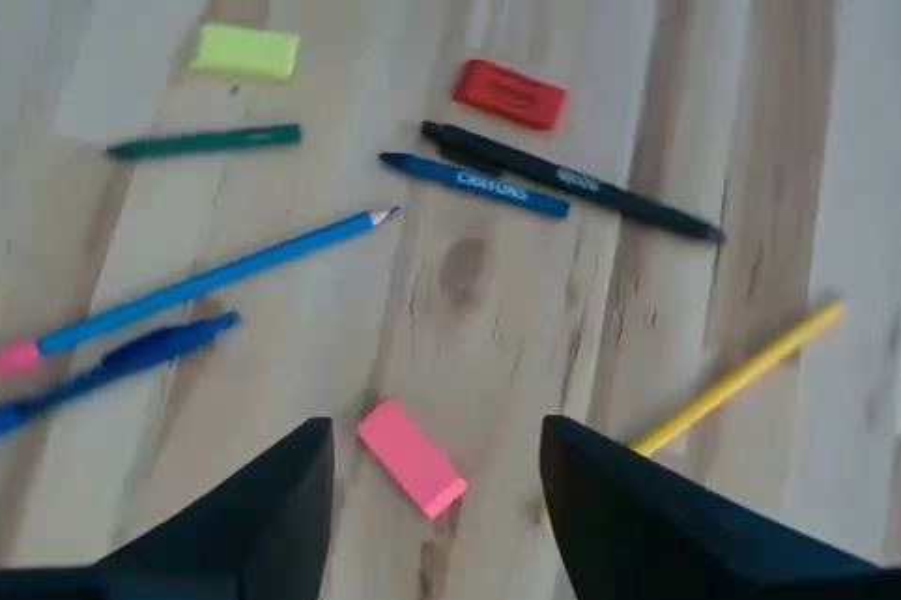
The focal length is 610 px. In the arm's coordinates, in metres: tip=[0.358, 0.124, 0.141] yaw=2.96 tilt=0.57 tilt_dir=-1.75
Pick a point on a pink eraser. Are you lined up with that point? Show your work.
Pink eraser: pixel (414, 458)
Where the gripper would land: (412, 458)
Gap right in the image ~ 0.001 m
Gap up in the image ~ 0.000 m
Image right, in the arm's axes = (cos(yaw), sin(yaw)) = (cos(2.96), sin(2.96)) = (-0.984, 0.181)
Image up, in the arm's axes = (-sin(yaw), cos(yaw)) = (-0.181, -0.984)
Move = gap right * image right + gap up * image up = 0.001 * (-0.984, 0.181) + 0.000 * (-0.181, -0.984) = (-0.001, 0.000) m
Target = tip + move = (0.358, 0.124) + (-0.001, 0.000) = (0.357, 0.124) m
Length of the move = sqrt((-0.001)**2 + 0.000**2) = 0.001 m
Lined up (within 0.02 m)? 0.001 < 0.02, so yes
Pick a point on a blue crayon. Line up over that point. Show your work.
Blue crayon: pixel (475, 184)
Where the gripper would land: (412, 458)
Gap right in the image ~ 0.030 m
Gap up in the image ~ 0.121 m
Image right, in the arm's axes = (cos(yaw), sin(yaw)) = (cos(2.96), sin(2.96)) = (-0.984, 0.181)
Image up, in the arm's axes = (-sin(yaw), cos(yaw)) = (-0.181, -0.984)
Move = gap right * image right + gap up * image up = 0.030 * (-0.984, 0.181) + 0.121 * (-0.181, -0.984) = (-0.051, -0.114) m
Target = tip + move = (0.358, 0.124) + (-0.051, -0.114) = (0.307, 0.010) m
Length of the move = sqrt((-0.051)**2 + (-0.114)**2) = 0.125 m
Lined up to begin with (within 0.02 m)? 0.125 >= 0.02, so no
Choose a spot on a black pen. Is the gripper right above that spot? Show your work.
Black pen: pixel (572, 182)
Where the gripper would land: (412, 458)
Gap right in the image ~ 0.073 m
Gap up in the image ~ 0.122 m
Image right, in the arm's axes = (cos(yaw), sin(yaw)) = (cos(2.96), sin(2.96)) = (-0.984, 0.181)
Image up, in the arm's axes = (-sin(yaw), cos(yaw)) = (-0.181, -0.984)
Move = gap right * image right + gap up * image up = 0.073 * (-0.984, 0.181) + 0.122 * (-0.181, -0.984) = (-0.094, -0.107) m
Target = tip + move = (0.358, 0.124) + (-0.094, -0.107) = (0.264, 0.017) m
Length of the move = sqrt((-0.094)**2 + (-0.107)**2) = 0.142 m
Lined up (within 0.02 m)? 0.142 >= 0.02, so no
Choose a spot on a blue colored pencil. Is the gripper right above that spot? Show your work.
Blue colored pencil: pixel (191, 290)
Where the gripper would land: (412, 458)
Gap right in the image ~ -0.095 m
Gap up in the image ~ 0.071 m
Image right, in the arm's axes = (cos(yaw), sin(yaw)) = (cos(2.96), sin(2.96)) = (-0.984, 0.181)
Image up, in the arm's axes = (-sin(yaw), cos(yaw)) = (-0.181, -0.984)
Move = gap right * image right + gap up * image up = -0.095 * (-0.984, 0.181) + 0.071 * (-0.181, -0.984) = (0.081, -0.087) m
Target = tip + move = (0.358, 0.124) + (0.081, -0.087) = (0.439, 0.037) m
Length of the move = sqrt(0.081**2 + (-0.087)**2) = 0.119 m
Lined up (within 0.02 m)? 0.119 >= 0.02, so no
